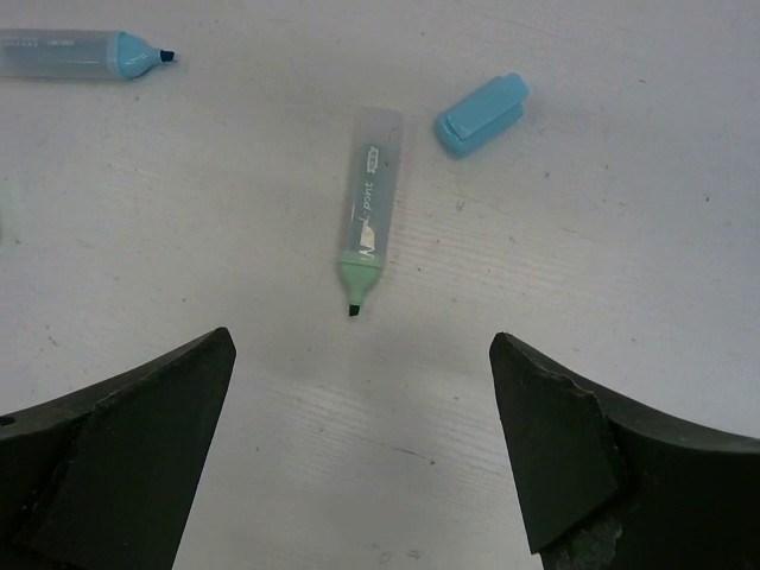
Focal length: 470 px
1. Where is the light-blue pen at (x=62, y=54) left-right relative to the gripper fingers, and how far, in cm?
left by 15.7 cm
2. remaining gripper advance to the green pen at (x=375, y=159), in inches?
roughly 4.4 in
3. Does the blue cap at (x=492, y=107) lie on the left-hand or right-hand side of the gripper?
right
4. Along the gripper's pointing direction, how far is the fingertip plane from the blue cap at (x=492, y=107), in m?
roughly 0.128 m
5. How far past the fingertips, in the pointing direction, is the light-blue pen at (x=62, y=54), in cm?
roughly 16.0 cm
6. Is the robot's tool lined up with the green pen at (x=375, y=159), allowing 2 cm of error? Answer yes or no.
yes
